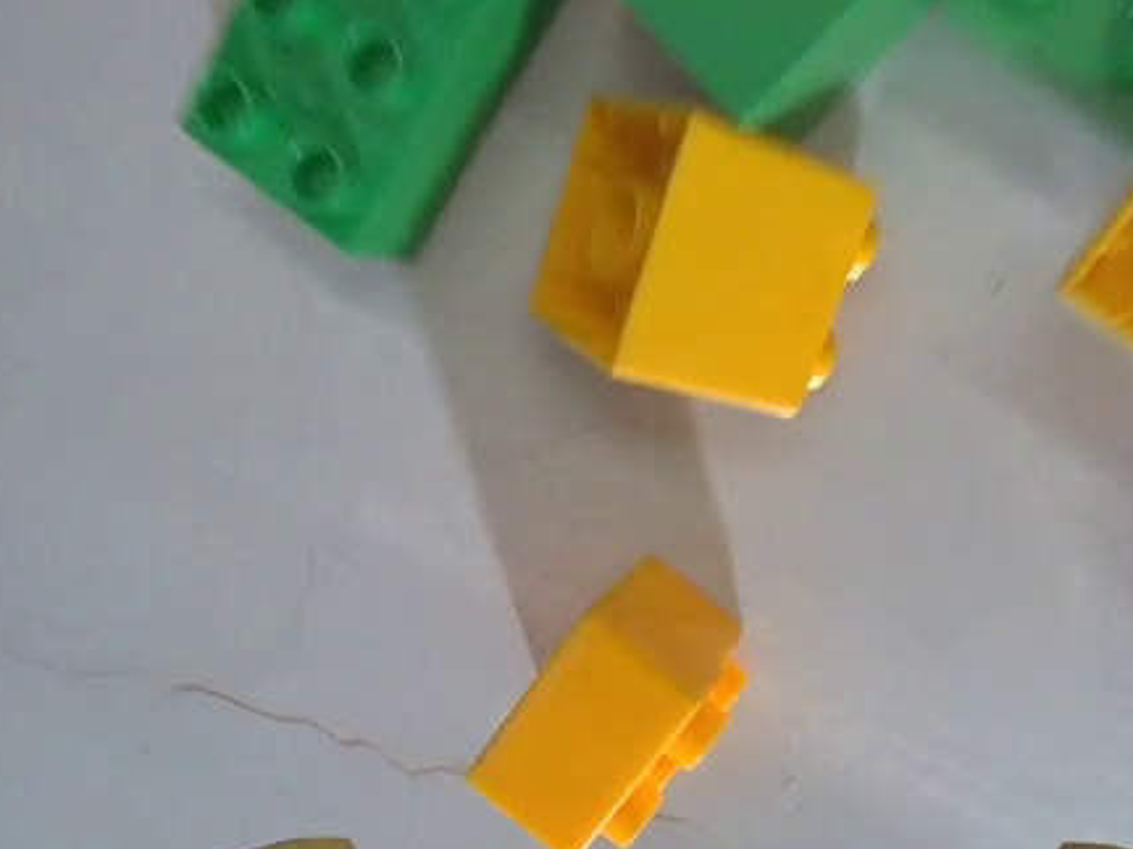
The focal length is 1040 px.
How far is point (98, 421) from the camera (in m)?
0.179
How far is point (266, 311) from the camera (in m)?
0.167
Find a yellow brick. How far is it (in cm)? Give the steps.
Pixel: (705, 253)
Edges: (668, 387), (744, 136)
Apparent size = √((744 − 668)² + (387 − 136)²) = 262 px
True size ≈ 3.0 cm
Depth = focal length × true size ÷ apparent size = 1040 × 3.0 ÷ 262 = 11.9 cm
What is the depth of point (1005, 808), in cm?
15.6
